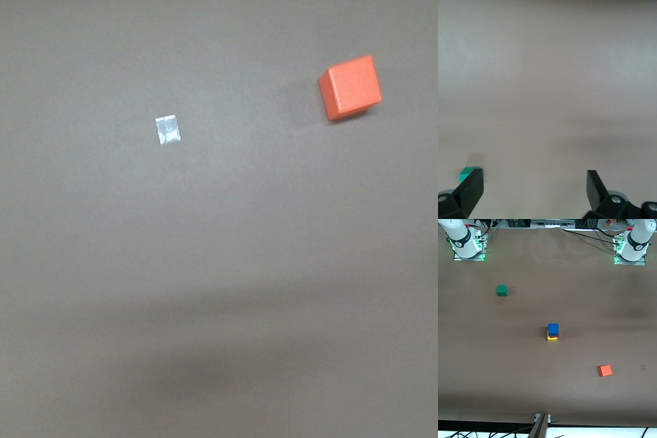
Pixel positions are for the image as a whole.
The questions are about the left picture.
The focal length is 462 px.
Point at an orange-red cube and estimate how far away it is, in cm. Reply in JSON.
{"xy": [351, 87], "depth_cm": 49.2}
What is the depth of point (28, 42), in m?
0.512
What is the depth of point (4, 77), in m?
0.517
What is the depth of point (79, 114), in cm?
52.9
